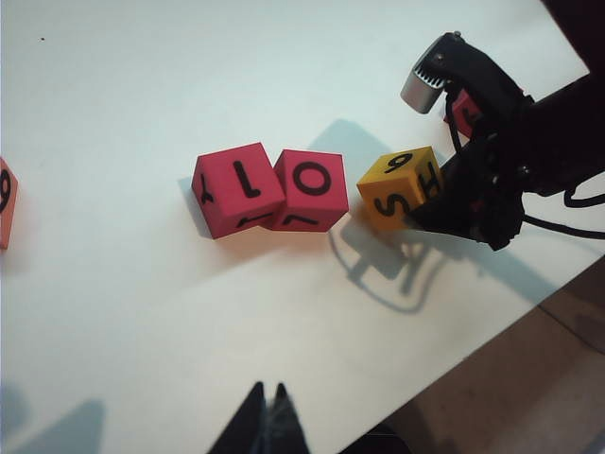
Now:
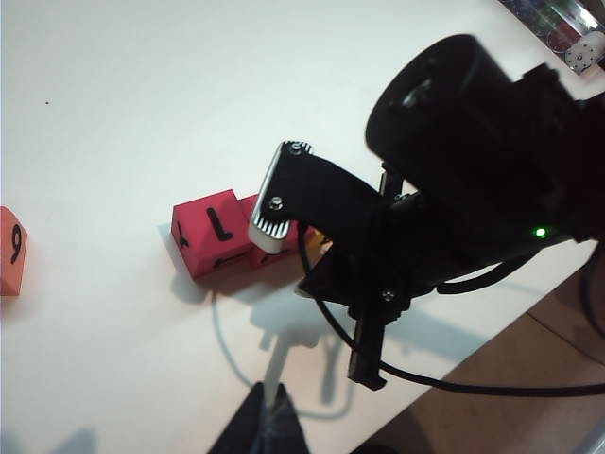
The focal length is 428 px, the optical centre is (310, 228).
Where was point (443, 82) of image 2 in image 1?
moved
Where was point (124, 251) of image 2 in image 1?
[139, 204]
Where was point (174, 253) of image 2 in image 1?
[194, 209]
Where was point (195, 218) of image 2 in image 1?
[221, 170]
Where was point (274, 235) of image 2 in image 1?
moved
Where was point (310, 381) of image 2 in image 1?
[333, 354]
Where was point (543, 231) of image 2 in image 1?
moved
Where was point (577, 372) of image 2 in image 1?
[576, 360]
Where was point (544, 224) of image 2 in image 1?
moved
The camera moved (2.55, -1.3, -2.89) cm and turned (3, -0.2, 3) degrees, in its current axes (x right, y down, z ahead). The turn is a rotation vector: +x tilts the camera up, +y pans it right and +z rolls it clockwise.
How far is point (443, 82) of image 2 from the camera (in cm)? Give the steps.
Match in image 1: it moved, so can't triangulate
Depth by eye ~ 17.3 cm
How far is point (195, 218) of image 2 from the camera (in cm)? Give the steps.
Match in image 1: (221, 170)
Lens distortion: small
With the camera's turn undone = (221, 170) rotated by (-3, 0.2, -3) degrees = (221, 197)
Parallax in x = 221 - 195 = 26 px
Pixels from centre = 221 - 310 = -89 px
Depth = (focal length * move right - pixels from centre * move ahead) / parallax = (428 * 2.55 - (-89) * (-2.89)) / 26 = (1091.4 - 257.21) / 26 = 834.19 / 26 = 32.1 cm
